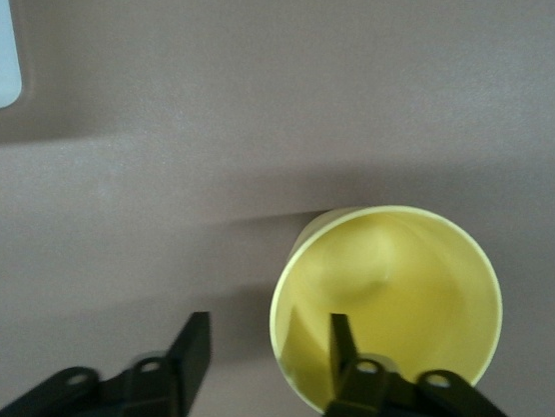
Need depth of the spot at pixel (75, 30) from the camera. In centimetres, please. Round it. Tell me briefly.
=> About 19 cm.
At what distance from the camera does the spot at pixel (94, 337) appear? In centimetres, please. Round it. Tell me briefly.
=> Looks like 21 cm.
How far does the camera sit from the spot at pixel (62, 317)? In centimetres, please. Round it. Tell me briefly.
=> Somewhere near 20 cm.
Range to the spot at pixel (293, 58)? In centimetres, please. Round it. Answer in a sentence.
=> It's about 19 cm away.
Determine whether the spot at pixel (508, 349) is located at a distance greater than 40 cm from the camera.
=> No.
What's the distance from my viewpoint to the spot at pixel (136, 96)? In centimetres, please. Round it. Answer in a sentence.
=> The camera is 19 cm from the spot at pixel (136, 96).
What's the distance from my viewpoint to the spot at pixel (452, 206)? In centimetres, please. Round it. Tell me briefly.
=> Maybe 20 cm.
